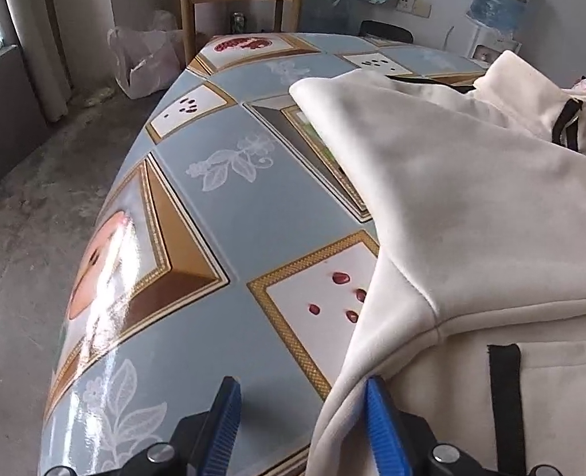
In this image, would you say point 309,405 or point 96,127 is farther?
point 96,127

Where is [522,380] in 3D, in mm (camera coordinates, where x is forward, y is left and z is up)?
(119, -100, -57)

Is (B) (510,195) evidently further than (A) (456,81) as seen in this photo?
No

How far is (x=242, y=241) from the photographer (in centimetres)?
16.3

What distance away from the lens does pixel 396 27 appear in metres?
1.38

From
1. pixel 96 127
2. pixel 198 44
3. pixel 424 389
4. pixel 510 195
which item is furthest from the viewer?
pixel 198 44

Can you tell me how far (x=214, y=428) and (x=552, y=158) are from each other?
0.29 metres

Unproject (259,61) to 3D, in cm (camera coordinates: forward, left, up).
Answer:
(30.5, 3.1, 17.1)

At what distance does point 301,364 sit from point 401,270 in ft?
0.18

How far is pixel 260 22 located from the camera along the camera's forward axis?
57.97 inches

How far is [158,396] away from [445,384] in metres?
0.11

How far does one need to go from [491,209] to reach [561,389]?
0.324 feet

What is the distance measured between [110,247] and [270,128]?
0.12 metres

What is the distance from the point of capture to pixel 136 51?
3.561ft

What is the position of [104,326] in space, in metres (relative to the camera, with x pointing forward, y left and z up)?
(0.138, 0.085, -0.037)

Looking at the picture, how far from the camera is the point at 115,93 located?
118.8 cm

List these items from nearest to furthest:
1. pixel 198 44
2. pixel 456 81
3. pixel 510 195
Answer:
pixel 510 195, pixel 456 81, pixel 198 44

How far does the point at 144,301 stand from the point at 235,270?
4.3 centimetres

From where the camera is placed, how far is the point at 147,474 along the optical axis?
5.8cm

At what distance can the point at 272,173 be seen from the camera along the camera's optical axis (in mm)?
196

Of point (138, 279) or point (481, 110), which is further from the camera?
point (481, 110)

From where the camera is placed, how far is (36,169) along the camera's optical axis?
2.963 feet

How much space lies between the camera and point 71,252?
71.4cm
